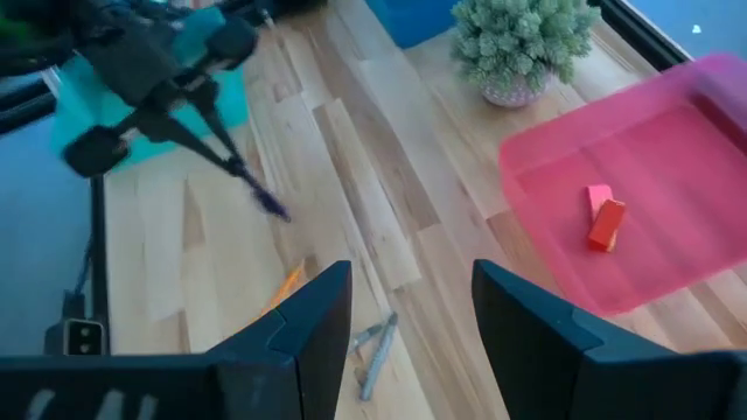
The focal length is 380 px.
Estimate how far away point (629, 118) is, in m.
0.423
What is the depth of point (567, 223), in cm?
39.8
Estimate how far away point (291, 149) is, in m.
0.501
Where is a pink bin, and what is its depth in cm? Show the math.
Position in the image: (654, 198)
Endpoints: (611, 95), (691, 283)
Size in pixels = sqrt((691 - 611)**2 + (283 - 95)**2) = 204 px
Real size ~ 19.7 cm
Distance = focal length * real size / size in pixels = 380 * 19.7 / 204 = 36.7 cm
